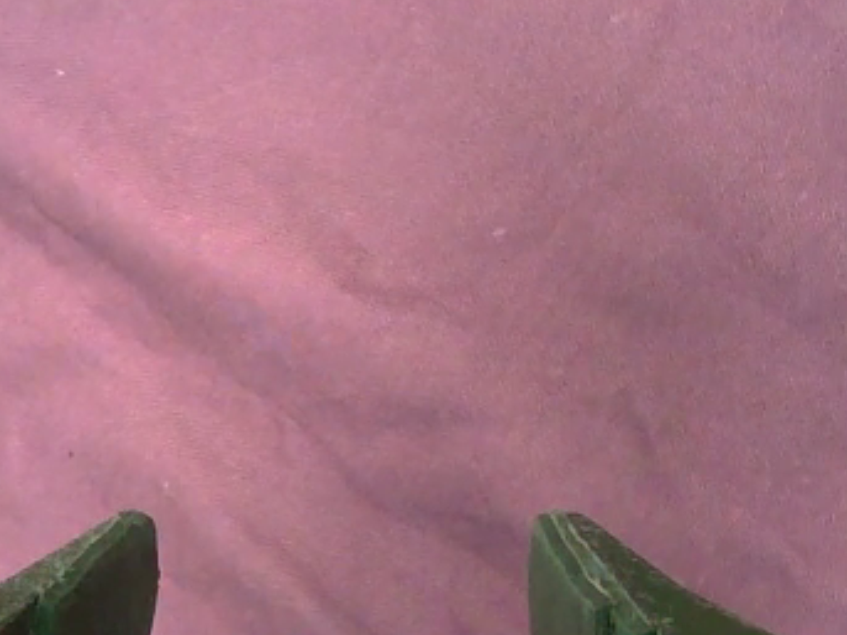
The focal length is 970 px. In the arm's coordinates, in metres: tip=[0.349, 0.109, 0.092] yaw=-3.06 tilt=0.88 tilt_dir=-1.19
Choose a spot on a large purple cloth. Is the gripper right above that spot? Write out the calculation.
Large purple cloth: pixel (344, 198)
Where the gripper would land: (456, 479)
Error right in the image ≈ -0.026 m
Error up in the image ≈ 0.063 m
Image right, in the arm's axes = (cos(yaw), sin(yaw)) = (cos(-3.06), sin(-3.06)) = (-0.997, -0.082)
Image up, in the arm's axes = (-sin(yaw), cos(yaw)) = (0.082, -0.997)
Move = error right × image right + error up × image up = -0.026 × (-0.997, -0.082) + 0.063 × (0.082, -0.997) = (0.031, -0.061) m
Goal = tip + move = (0.349, 0.109) + (0.031, -0.061) = (0.380, 0.048) m
Length of the move = √(0.031² + (-0.061)²) = 0.068 m
Lined up (within 0.02 m)? 0.068 ≥ 0.02, so no
